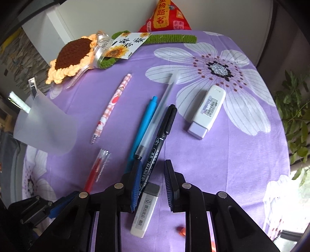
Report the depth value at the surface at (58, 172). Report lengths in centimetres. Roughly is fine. 14
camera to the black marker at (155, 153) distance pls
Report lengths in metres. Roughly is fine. 0.13
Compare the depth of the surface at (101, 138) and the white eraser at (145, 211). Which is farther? surface at (101, 138)
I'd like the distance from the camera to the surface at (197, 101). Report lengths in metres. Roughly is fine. 0.15
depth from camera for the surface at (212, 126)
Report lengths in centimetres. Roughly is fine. 13
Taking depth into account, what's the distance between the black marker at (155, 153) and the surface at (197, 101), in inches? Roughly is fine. 4
